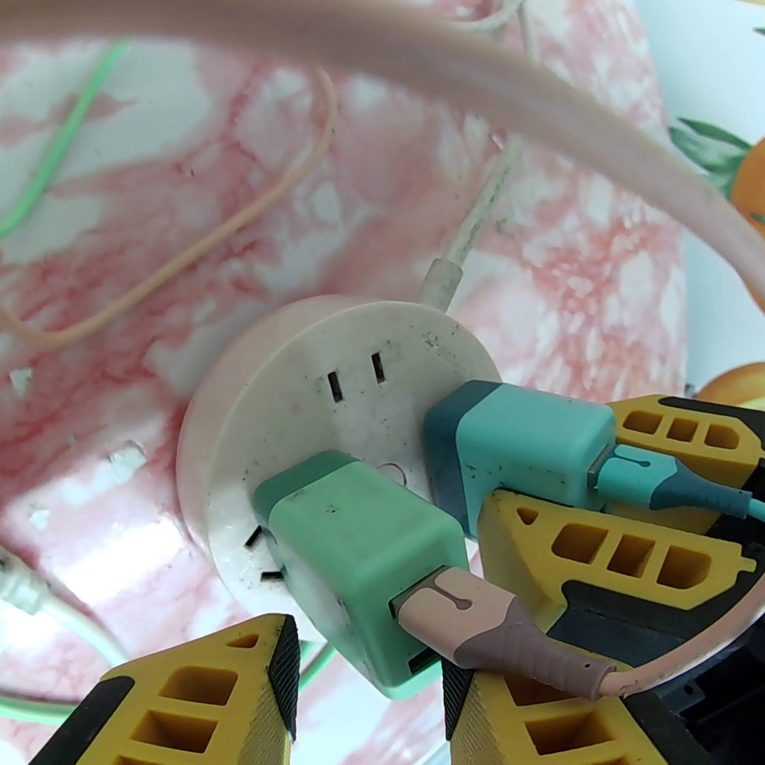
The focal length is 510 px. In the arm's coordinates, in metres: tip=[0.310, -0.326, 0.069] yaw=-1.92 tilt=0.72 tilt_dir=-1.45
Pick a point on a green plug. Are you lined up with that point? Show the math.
Green plug: at (360, 536)
Going straight down, the gripper lands at: (340, 617)
Gap right in the image ≈ 0.001 m
Gap up in the image ≈ 0.021 m
Image right, in the arm's axes = (cos(yaw), sin(yaw)) = (cos(-1.92), sin(-1.92)) = (-0.342, -0.940)
Image up, in the arm's axes = (-sin(yaw), cos(yaw)) = (0.940, -0.342)
Move = gap right × image right + gap up × image up = 0.001 × (-0.342, -0.940) + 0.021 × (0.940, -0.342) = (0.019, -0.008) m
New position = tip + move = (0.310, -0.326) + (0.019, -0.008) = (0.329, -0.334) m
Distance to move = √(0.019² + (-0.008)²) = 0.021 m
Lined up (within 0.02 m)? 0.021 ≥ 0.02, so no
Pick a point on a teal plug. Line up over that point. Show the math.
Teal plug: at (522, 441)
Going straight down, the gripper lands at: (340, 617)
Gap right in the image ≈ 0.044 m
Gap up in the image ≈ 0.030 m
Image right, in the arm's axes = (cos(yaw), sin(yaw)) = (cos(-1.92), sin(-1.92)) = (-0.342, -0.940)
Image up, in the arm's axes = (-sin(yaw), cos(yaw)) = (0.940, -0.342)
Move = gap right × image right + gap up × image up = 0.044 × (-0.342, -0.940) + 0.030 × (0.940, -0.342) = (0.013, -0.052) m
New position = tip + move = (0.310, -0.326) + (0.013, -0.052) = (0.323, -0.378) m
Distance to move = √(0.013² + (-0.052)²) = 0.054 m
Lined up already (within 0.02 m)? 0.054 ≥ 0.02, so no
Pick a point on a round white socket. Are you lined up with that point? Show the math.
Round white socket: at (350, 352)
Going straight down, the gripper lands at: (340, 617)
Gap right in the image ≈ 0.024 m
Gap up in the image ≈ 0.048 m
Image right, in the arm's axes = (cos(yaw), sin(yaw)) = (cos(-1.92), sin(-1.92)) = (-0.342, -0.940)
Image up, in the arm's axes = (-sin(yaw), cos(yaw)) = (0.940, -0.342)
Move = gap right × image right + gap up × image up = 0.024 × (-0.342, -0.940) + 0.048 × (0.940, -0.342) = (0.037, -0.039) m
New position = tip + move = (0.310, -0.326) + (0.037, -0.039) = (0.347, -0.365) m
Distance to move = √(0.037² + (-0.039)²) = 0.054 m
Lined up (within 0.02 m)? 0.054 ≥ 0.02, so no
